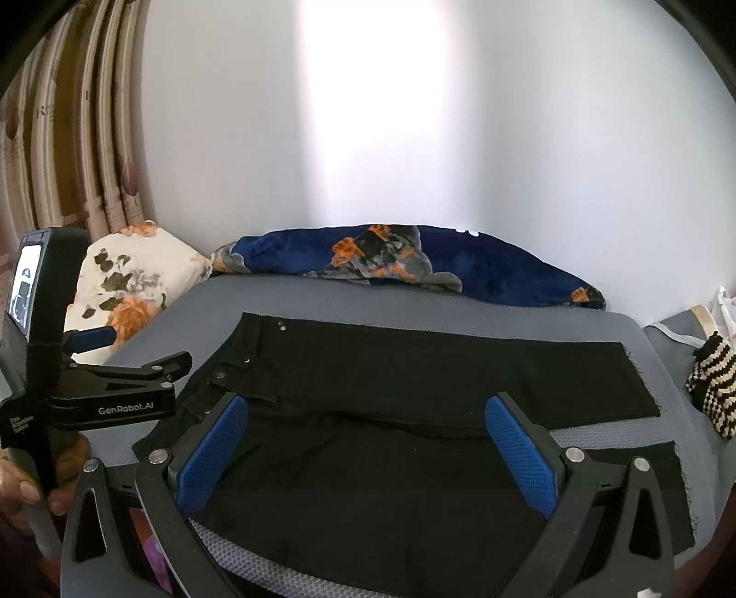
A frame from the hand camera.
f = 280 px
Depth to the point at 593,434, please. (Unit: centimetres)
27.4 centimetres

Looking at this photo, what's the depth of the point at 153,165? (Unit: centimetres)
72.8 centimetres

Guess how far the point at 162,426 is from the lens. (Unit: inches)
12.0 inches

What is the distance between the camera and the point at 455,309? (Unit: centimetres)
54.5 centimetres

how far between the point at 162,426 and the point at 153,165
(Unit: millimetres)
973 millimetres

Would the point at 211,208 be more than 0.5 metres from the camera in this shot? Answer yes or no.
yes

